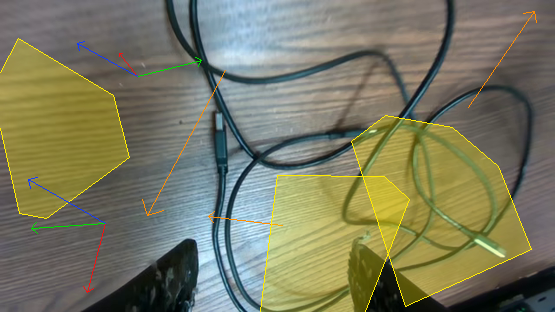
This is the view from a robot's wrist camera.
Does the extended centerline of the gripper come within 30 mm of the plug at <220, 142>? nope
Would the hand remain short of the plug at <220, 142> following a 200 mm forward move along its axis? nope
